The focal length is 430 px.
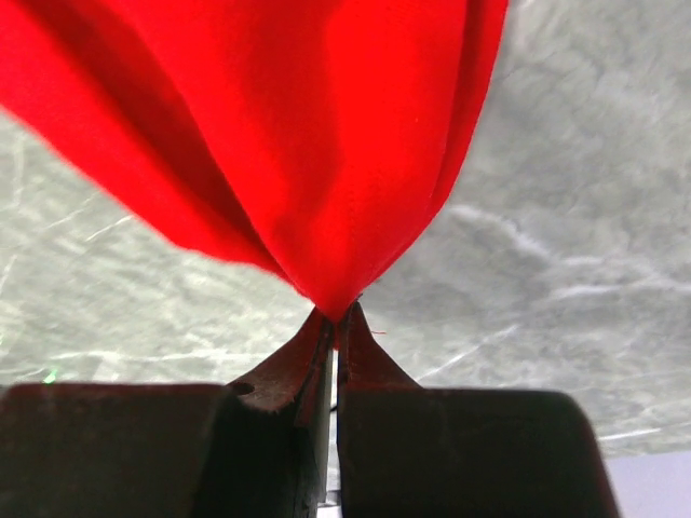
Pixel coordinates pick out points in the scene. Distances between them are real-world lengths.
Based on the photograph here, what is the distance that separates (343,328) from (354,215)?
0.101ft

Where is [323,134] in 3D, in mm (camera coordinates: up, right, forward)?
(30, -7, 104)

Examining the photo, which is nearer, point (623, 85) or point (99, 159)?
point (623, 85)

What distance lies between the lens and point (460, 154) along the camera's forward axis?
0.105 metres

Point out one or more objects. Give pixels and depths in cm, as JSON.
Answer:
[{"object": "cloth", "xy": [324, 140], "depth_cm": 10.5}]

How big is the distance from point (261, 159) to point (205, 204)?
1.06 inches

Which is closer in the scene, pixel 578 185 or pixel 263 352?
pixel 578 185

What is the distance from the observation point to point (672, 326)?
15.2cm

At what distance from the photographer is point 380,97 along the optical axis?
0.095 m

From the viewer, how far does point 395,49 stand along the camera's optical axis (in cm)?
8.7

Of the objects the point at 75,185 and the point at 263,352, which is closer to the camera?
the point at 75,185

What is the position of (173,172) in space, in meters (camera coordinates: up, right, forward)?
(0.023, -0.050, 0.116)

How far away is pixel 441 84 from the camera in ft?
0.299

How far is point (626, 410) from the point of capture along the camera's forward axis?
207 mm

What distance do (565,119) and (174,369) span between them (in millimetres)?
213

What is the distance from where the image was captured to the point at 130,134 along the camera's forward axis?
0.355ft

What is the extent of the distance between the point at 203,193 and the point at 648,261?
13.5cm

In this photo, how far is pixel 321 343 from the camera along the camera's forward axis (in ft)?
0.334
